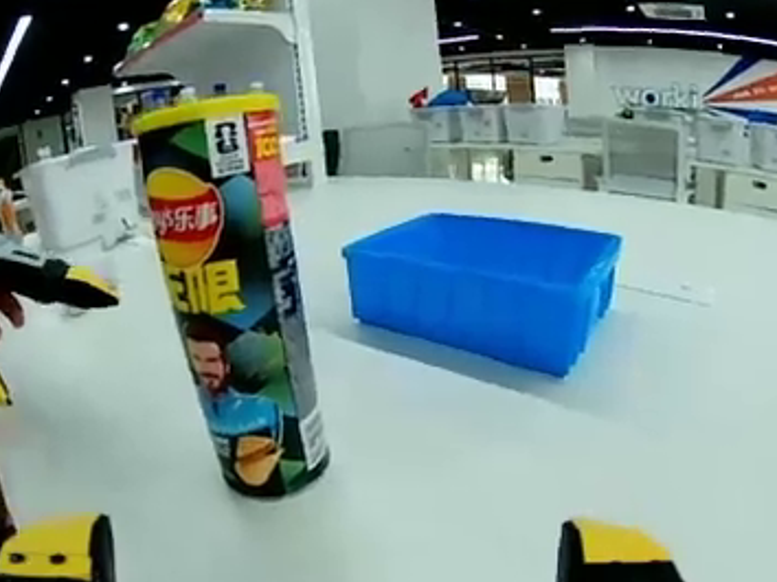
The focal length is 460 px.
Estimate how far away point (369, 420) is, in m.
0.308
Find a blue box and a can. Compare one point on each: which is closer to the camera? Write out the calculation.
Blue box: pixel (516, 291), depth ≈ 31.7 cm
Can: pixel (214, 168), depth ≈ 17.6 cm
Comparison: 17.6 < 31.7
Closer: can
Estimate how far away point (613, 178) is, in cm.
199.0
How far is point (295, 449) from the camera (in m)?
0.238
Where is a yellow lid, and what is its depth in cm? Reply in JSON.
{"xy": [257, 102], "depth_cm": 17.8}
